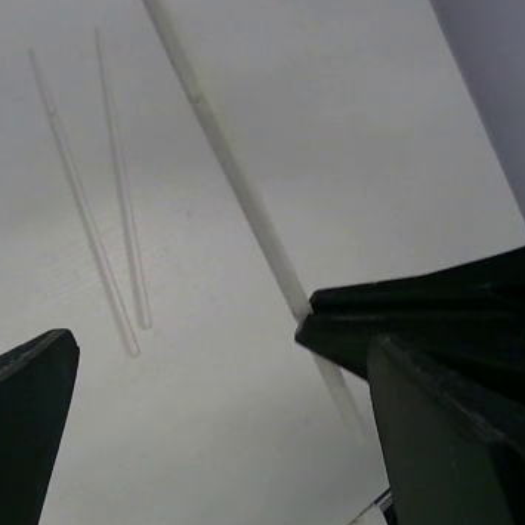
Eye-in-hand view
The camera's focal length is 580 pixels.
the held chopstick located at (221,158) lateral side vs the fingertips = left
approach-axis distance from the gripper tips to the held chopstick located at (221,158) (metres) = 0.30
